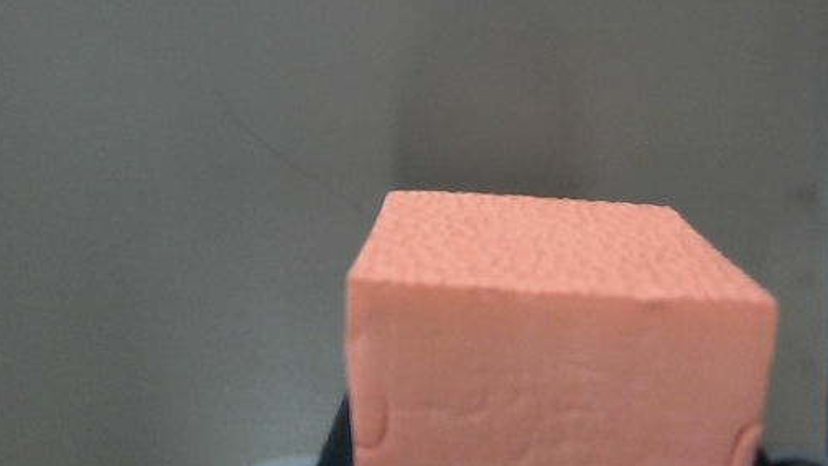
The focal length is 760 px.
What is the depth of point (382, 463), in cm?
11.6
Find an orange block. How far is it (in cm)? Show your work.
Position in the image: (560, 358)
Endpoints: (348, 357), (771, 357)
Size in pixels = 771 - 348 = 423 px
True size: about 6.3 cm
Depth = focal length * true size / size in pixels = 760 * 6.3 / 423 = 11.3 cm
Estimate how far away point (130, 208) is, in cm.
18.5
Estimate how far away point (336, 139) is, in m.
0.182
